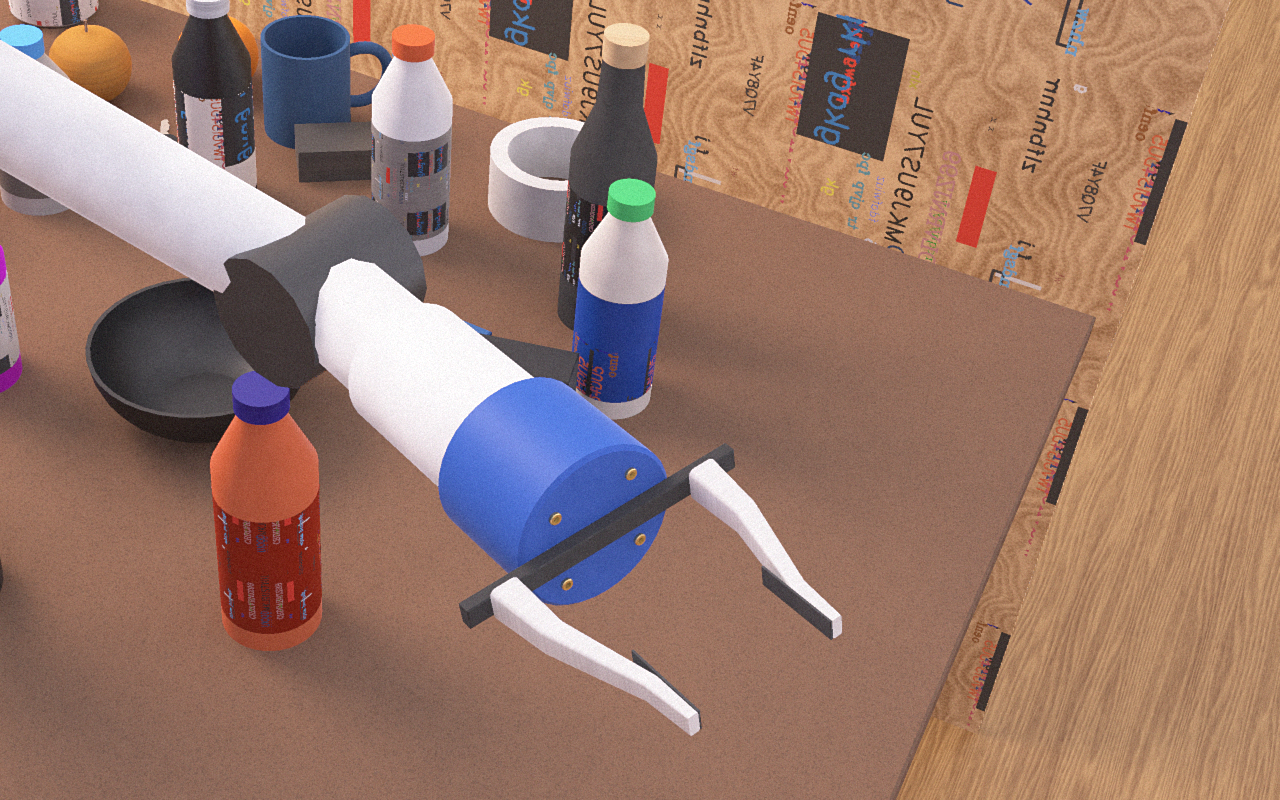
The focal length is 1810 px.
Checking the bottle at pixel x=267, y=521 against the mug at pixel x=310, y=78, the farther from the camera turns out to be the mug.
From where the picture was taken, the spot at pixel x=1042, y=206 is about 1.65 m away.
The distance between the lens and the spot at pixel x=1096, y=703 is 2.14 m.
Of the pair the spot at pixel x=182, y=127 and the spot at pixel x=339, y=616, the one farther out is the spot at pixel x=182, y=127.
Weighing the spot at pixel x=26, y=122 against the spot at pixel x=602, y=133 for camera distance, the nearer is the spot at pixel x=26, y=122.
